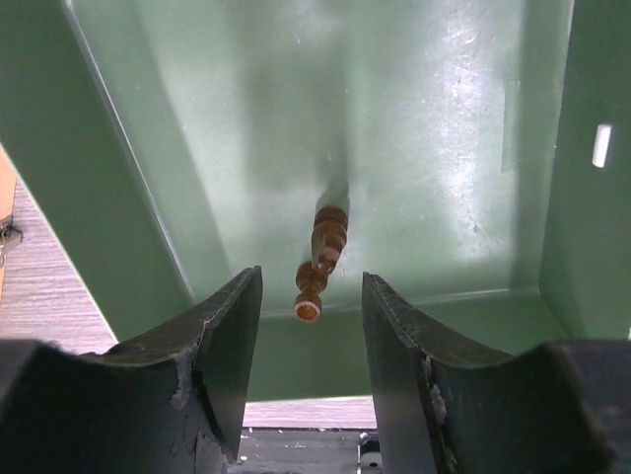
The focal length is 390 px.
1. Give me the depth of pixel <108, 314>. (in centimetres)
Roughly 15.5 centimeters.
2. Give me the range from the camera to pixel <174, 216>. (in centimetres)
Roughly 19.6 centimeters.
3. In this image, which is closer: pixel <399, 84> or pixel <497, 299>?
Pixel <399, 84>.
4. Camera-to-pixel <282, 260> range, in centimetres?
Roughly 20.5 centimeters.
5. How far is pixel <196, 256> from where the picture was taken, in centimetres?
Roughly 20.7 centimeters.
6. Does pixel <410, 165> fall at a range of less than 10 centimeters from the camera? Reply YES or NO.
NO.
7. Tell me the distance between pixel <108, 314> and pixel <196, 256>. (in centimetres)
Roughly 6.0 centimeters.
